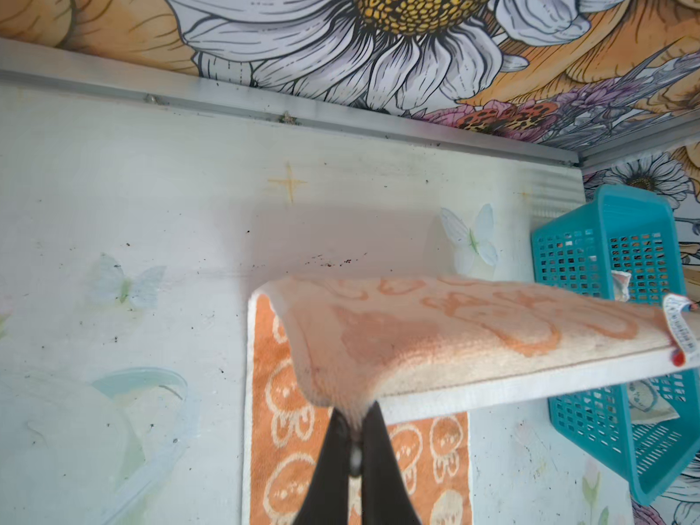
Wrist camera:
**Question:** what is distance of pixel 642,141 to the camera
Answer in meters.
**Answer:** 0.510

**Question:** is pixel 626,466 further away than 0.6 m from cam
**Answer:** no

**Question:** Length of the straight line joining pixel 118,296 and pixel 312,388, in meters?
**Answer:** 0.189

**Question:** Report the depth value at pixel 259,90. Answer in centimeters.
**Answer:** 28.5

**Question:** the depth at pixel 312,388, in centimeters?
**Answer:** 9.6

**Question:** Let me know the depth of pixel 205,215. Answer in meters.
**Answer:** 0.240

